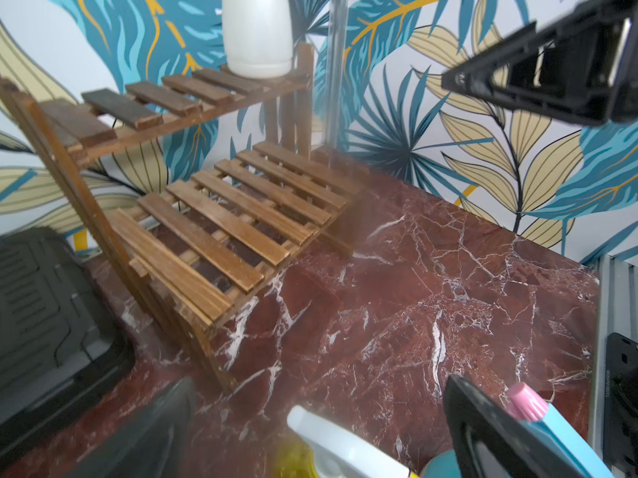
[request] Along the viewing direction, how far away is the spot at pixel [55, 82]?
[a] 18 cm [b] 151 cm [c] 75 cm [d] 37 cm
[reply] [d]
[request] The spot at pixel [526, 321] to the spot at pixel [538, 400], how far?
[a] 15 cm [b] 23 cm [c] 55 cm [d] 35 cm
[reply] [d]
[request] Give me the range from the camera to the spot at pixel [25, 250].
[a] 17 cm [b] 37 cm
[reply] [b]
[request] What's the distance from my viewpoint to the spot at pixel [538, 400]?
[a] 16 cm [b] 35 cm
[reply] [a]
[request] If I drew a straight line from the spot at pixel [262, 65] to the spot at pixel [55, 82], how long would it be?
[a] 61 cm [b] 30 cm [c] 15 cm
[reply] [b]
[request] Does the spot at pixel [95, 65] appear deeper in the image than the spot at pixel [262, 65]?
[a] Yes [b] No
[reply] [a]
